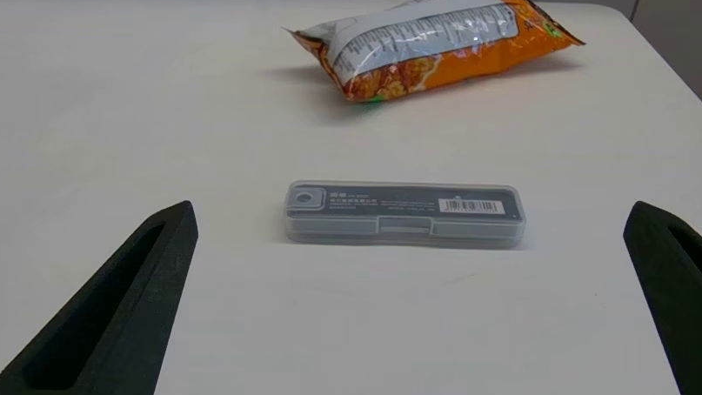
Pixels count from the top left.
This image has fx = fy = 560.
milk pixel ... milk not visible
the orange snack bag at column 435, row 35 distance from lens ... 453 mm
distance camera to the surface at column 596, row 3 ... 654 mm
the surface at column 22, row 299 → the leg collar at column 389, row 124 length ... leg collar not visible
